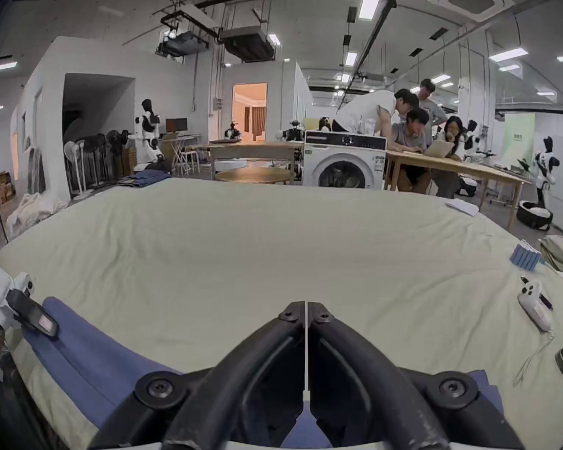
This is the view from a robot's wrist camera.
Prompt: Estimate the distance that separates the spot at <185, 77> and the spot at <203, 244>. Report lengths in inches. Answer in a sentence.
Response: The Euclidean distance from the spot at <185, 77> to the spot at <203, 244> measures 263.6 in.

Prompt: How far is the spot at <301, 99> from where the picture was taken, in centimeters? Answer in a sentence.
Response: The spot at <301, 99> sits 645.6 cm from the camera.

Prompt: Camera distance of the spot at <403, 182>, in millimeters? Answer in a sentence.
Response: The spot at <403, 182> lies at roughly 1885 mm from the camera.

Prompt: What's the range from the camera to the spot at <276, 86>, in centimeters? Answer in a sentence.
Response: From the viewpoint of this photo, the spot at <276, 86> is 530.8 cm away.

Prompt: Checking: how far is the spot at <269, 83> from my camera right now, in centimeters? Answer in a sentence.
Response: The depth of the spot at <269, 83> is 529.7 cm.

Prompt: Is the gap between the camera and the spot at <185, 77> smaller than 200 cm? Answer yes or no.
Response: No

